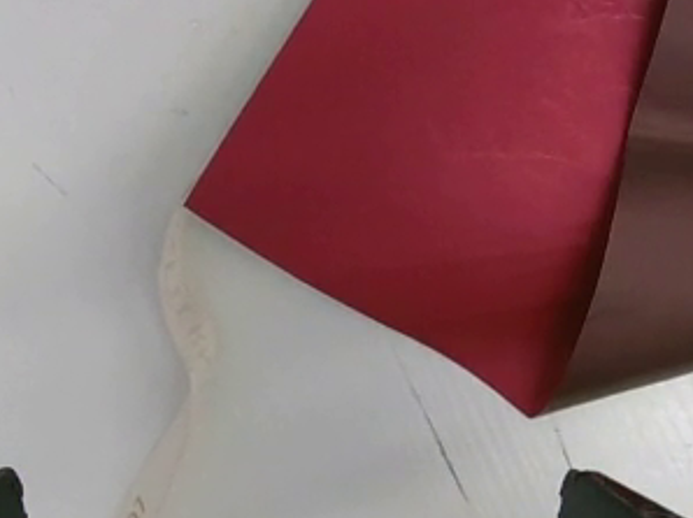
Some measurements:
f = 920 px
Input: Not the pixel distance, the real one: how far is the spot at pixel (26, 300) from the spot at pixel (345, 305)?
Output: 127 mm
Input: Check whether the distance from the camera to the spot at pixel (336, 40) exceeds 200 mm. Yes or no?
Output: yes
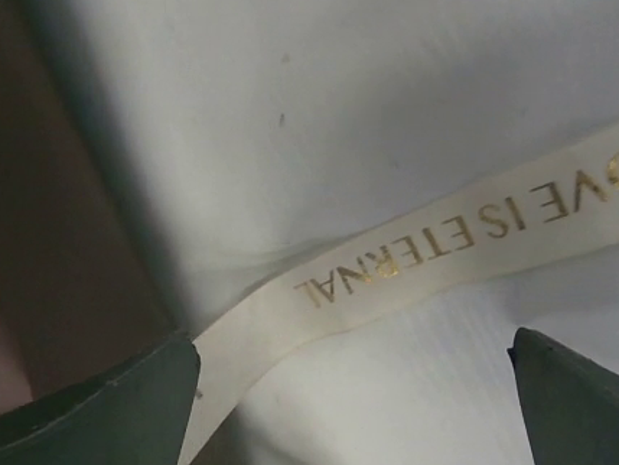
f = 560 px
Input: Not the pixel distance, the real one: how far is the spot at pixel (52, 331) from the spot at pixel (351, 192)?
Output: 89 mm
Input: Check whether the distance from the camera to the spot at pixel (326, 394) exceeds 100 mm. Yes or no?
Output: yes
